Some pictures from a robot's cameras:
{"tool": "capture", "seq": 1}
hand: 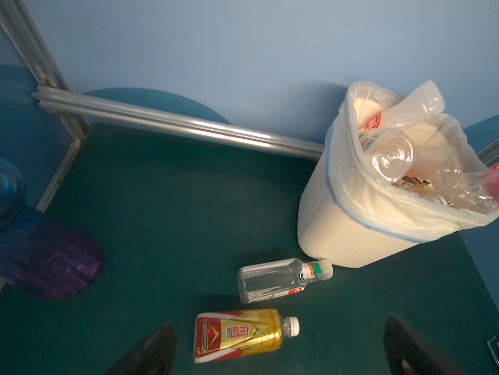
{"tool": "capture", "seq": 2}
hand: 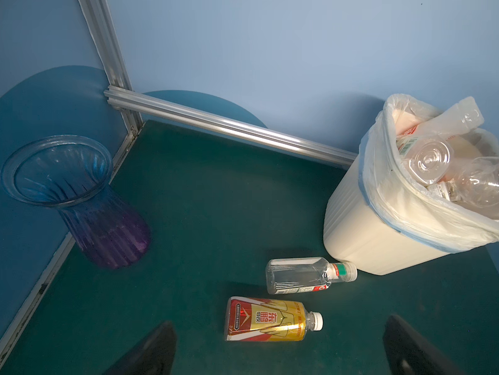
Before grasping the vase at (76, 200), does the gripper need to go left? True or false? true
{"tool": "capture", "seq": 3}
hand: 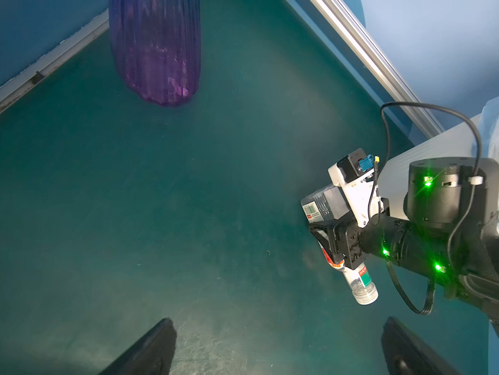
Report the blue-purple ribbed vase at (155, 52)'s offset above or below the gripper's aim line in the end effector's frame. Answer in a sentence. From the hand camera's perspective, the blue-purple ribbed vase at (155, 52) is offset from the gripper centerline by 122 mm up.
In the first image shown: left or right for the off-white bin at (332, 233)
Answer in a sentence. To center on the off-white bin at (332, 233), the arm must translate right.
